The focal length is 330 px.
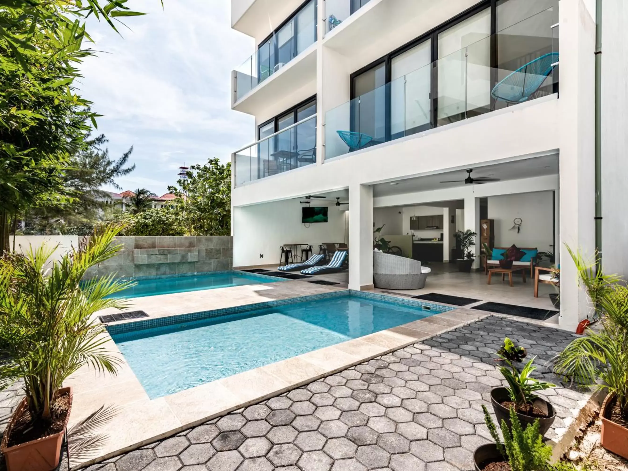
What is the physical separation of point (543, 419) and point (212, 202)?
12.9 m

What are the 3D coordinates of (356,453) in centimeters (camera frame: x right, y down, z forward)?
(26, 133, 201)

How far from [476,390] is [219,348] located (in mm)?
3183

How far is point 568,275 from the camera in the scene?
4625 millimetres

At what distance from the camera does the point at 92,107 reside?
22662 mm

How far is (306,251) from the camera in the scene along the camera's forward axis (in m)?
14.4

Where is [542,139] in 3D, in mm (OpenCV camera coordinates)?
(3291, -1378, 4831)

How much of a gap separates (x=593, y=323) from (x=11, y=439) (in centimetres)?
620

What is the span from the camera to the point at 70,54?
99.2 inches

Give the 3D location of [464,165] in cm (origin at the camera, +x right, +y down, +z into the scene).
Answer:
(260, -121, 577)

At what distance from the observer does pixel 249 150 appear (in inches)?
443

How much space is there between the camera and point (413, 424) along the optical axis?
2336 millimetres

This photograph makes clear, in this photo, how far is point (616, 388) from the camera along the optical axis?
2127 mm

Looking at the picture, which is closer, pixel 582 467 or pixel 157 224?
pixel 582 467

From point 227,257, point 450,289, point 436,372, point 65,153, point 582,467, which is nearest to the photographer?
point 582,467

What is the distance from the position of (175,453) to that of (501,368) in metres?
2.02

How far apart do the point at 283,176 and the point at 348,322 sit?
5.45m

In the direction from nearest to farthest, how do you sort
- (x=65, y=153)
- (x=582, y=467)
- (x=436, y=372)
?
(x=582, y=467), (x=436, y=372), (x=65, y=153)

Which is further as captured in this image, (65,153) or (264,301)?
(264,301)

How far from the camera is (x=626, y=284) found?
567 centimetres

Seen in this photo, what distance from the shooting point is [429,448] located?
2.07 metres

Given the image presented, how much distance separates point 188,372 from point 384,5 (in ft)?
26.7

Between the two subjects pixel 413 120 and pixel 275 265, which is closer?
pixel 413 120
